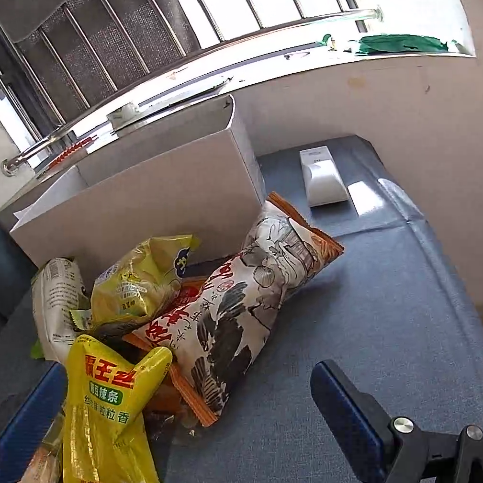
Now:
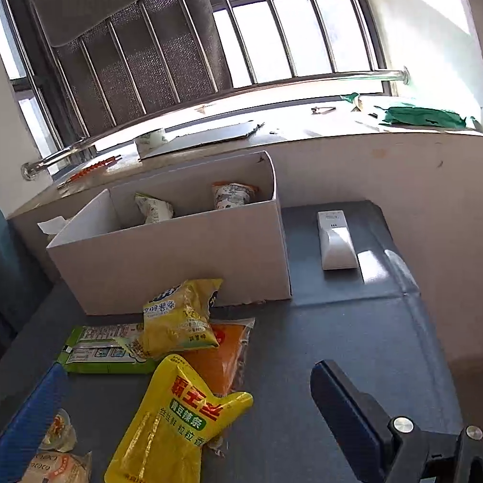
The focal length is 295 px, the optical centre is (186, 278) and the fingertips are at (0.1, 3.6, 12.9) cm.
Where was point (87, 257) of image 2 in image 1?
[47, 232]
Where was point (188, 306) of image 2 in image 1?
[128, 267]
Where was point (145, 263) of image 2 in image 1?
[105, 228]
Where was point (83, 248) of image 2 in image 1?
[41, 224]
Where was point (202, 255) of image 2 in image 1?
[168, 209]
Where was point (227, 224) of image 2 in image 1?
[185, 165]
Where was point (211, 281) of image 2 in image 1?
[179, 238]
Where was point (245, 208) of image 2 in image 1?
[200, 142]
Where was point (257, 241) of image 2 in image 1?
[222, 177]
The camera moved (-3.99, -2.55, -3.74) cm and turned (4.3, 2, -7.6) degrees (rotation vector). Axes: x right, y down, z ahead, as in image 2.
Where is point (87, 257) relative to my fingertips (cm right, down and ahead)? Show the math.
In image 1: (47, 232)
Lens distortion: too large to triangulate
Estimated depth ≈ 33.9 cm
Right of the camera ≈ -11.7 cm
Down from the camera ≈ -2.5 cm
From the fingertips = (right, down, depth) − fingertips = (-11.7, -2.5, 33.9) − (0.1, 3.6, 12.9) = (-11.8, -6.1, 21.0) cm
Between the fingers? no
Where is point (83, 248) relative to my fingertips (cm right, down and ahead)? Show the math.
In image 1: (41, 224)
Lens distortion: too large to triangulate
Estimated depth ≈ 33.2 cm
Right of the camera ≈ -12.1 cm
Down from the camera ≈ -3.5 cm
From the fingertips = (right, down, depth) − fingertips = (-12.1, -3.5, 33.2) − (0.1, 3.6, 12.9) = (-12.2, -7.1, 20.3) cm
Between the fingers? no
